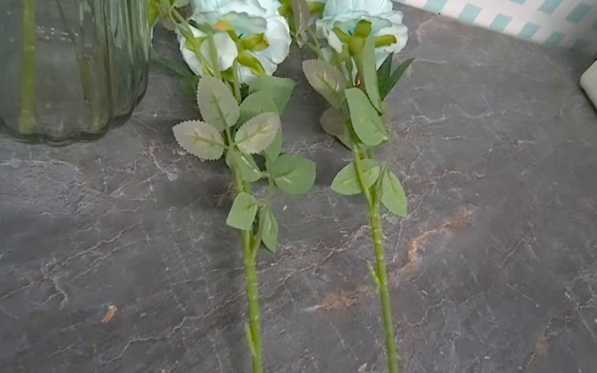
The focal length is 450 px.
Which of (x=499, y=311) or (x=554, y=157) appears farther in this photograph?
(x=554, y=157)

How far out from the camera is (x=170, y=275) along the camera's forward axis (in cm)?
25.1

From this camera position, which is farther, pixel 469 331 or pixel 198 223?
pixel 469 331

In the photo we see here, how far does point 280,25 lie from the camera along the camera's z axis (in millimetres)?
314

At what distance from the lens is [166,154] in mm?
290

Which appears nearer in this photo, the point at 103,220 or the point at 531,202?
the point at 103,220

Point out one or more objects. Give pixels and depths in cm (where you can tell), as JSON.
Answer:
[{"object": "clear glass vase", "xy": [39, 66]}, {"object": "blue flowers", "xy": [248, 20], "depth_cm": 29.9}]

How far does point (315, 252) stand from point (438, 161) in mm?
163

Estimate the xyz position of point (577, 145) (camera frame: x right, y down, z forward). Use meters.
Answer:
(0.325, -0.045, 0.512)

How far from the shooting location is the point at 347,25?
1.132 feet

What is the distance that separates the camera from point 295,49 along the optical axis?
0.398 meters

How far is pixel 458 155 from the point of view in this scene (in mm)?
411

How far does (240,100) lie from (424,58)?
26.6 cm

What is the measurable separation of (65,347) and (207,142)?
0.376 ft

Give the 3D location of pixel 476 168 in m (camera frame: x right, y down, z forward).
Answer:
(0.166, -0.016, 0.413)

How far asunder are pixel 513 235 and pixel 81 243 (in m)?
0.329

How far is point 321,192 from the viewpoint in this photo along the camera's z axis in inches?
12.77

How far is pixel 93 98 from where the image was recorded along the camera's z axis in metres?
0.241
